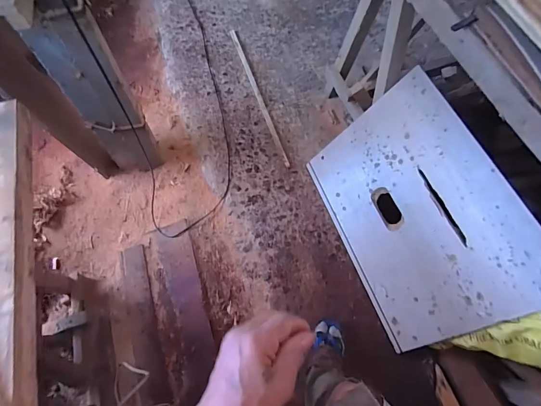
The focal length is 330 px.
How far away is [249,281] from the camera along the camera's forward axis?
1330 millimetres

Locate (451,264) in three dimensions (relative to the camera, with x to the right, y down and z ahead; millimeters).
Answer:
(566, 192, 1041)

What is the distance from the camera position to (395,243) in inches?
46.67

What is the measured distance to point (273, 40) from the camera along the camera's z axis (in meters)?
1.885

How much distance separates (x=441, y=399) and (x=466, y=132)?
2.843 ft

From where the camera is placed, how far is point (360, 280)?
4.169 feet

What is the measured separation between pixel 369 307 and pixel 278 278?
0.351 meters

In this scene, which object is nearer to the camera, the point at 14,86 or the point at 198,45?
the point at 14,86

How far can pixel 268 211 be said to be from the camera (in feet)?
4.594

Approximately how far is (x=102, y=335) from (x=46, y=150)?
39.49 inches

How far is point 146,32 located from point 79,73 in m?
1.251

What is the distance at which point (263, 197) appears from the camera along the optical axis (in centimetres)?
142.3

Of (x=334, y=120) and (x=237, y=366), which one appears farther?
(x=334, y=120)

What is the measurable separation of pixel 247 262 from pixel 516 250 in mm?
882

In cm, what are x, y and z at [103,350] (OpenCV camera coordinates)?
(-62.1, 55.1, 124.2)

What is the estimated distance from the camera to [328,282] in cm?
127.7

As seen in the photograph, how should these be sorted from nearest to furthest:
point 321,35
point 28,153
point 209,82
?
1. point 28,153
2. point 209,82
3. point 321,35

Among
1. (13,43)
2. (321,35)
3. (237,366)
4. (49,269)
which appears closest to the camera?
(237,366)

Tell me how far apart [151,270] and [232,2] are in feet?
5.422

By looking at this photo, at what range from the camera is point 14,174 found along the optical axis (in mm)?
608

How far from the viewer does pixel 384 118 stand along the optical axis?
121.1cm

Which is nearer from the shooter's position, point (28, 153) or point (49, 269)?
point (28, 153)

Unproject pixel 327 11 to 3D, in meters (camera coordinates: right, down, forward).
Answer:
(0.339, -1.136, 1.980)
